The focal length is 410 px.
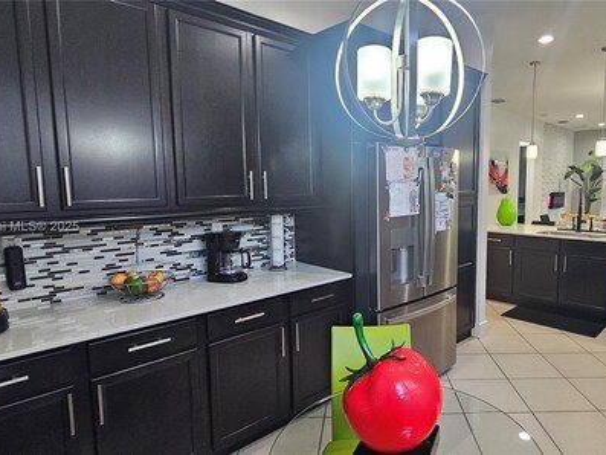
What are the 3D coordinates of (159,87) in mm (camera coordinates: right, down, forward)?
(-672, -678, 2125)

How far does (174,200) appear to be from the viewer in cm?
222

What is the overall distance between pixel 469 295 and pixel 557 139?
7.31m

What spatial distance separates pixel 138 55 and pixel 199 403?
1673 millimetres

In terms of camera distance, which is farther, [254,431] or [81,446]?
[254,431]

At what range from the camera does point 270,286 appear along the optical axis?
7.77 ft

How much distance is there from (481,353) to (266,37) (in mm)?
2851

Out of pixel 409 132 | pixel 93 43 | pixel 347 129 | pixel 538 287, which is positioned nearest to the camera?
pixel 409 132

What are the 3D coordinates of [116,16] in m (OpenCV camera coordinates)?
(-0.81, -0.95, 2.01)

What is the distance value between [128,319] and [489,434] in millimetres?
1562

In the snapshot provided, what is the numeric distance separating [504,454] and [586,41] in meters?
3.97

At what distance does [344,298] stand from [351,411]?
5.16 ft

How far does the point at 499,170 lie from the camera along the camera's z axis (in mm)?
6764

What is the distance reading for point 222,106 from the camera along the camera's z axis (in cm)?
232

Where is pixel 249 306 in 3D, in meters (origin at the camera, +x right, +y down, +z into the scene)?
(-0.26, 0.41, 2.18)

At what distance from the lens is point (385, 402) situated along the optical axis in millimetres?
932

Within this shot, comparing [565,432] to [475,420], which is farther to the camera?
[565,432]

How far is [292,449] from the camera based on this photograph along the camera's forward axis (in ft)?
5.06

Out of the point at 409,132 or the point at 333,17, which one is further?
the point at 333,17

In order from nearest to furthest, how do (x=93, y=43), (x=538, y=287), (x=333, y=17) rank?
(x=93, y=43), (x=333, y=17), (x=538, y=287)

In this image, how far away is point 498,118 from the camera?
681 centimetres

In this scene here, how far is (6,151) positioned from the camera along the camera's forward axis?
1.82 metres

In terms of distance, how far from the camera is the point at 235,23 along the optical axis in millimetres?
2319
